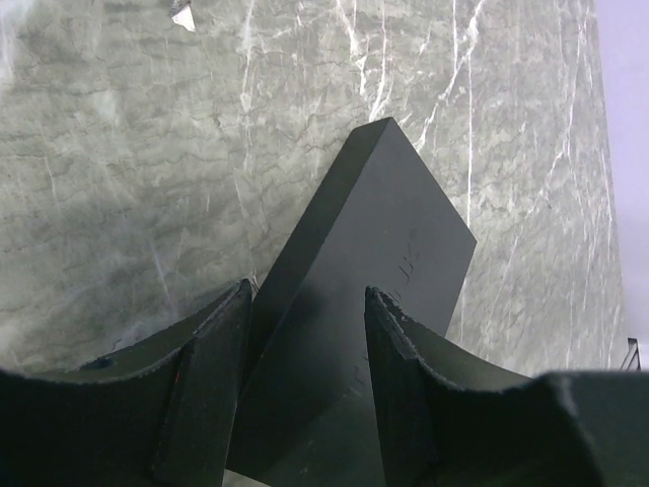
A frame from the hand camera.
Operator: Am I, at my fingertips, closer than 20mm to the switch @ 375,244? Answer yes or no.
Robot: No.
